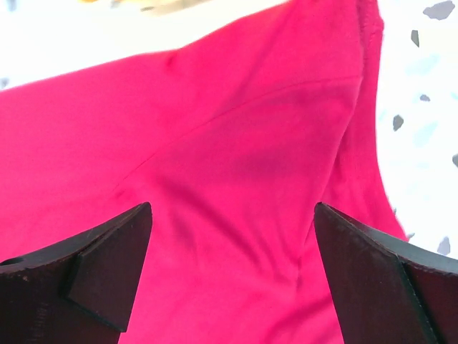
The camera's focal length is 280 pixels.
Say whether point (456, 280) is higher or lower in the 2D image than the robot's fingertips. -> lower
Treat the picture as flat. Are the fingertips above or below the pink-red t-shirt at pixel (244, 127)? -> below
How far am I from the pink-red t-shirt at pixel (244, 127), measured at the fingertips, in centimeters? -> 9.4 centimeters
